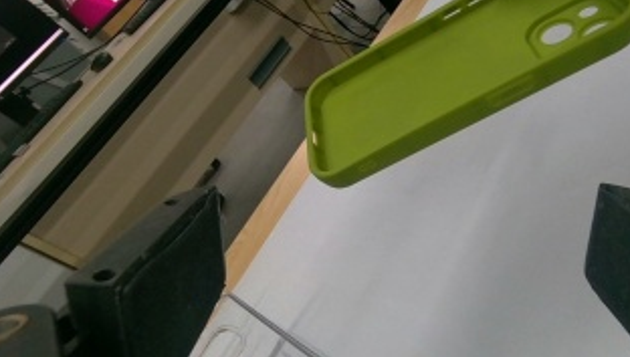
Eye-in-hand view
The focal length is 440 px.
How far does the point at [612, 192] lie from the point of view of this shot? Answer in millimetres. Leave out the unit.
81
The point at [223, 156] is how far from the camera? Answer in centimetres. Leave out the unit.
237.9
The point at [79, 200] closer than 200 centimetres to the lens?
yes
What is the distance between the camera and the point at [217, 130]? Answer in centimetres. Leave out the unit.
156.7
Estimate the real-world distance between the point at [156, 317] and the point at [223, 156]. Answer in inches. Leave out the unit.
92.7
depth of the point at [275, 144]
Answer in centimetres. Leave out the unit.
209.1
